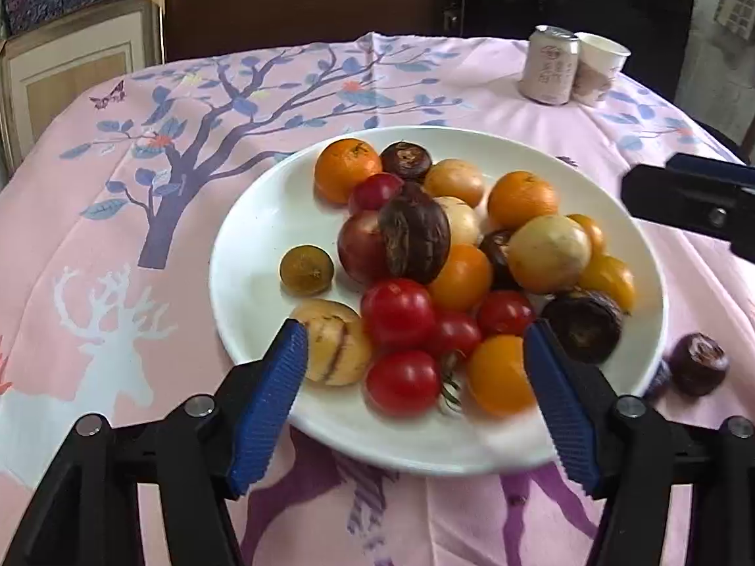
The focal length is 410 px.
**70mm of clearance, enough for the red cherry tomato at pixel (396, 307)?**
Yes.

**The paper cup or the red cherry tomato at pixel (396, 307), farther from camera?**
paper cup

